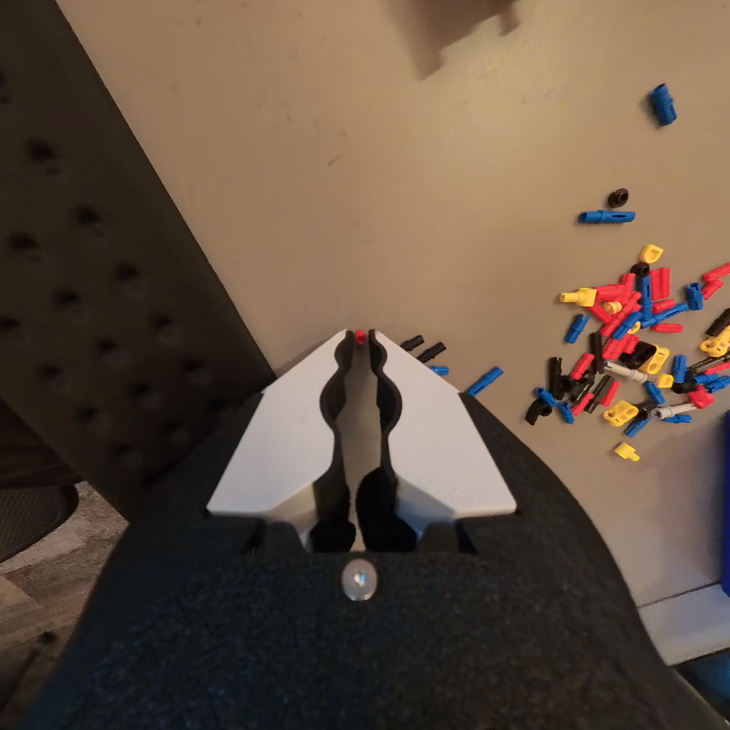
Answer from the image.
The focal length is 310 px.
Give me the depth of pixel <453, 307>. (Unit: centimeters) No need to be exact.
about 16 centimeters
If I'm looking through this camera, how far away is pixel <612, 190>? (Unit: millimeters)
about 143 millimeters
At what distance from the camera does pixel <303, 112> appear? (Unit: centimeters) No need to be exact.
about 12 centimeters
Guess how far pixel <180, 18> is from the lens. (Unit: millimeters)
about 112 millimeters
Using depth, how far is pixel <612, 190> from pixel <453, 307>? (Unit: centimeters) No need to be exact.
about 9 centimeters
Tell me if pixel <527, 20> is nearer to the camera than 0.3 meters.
yes
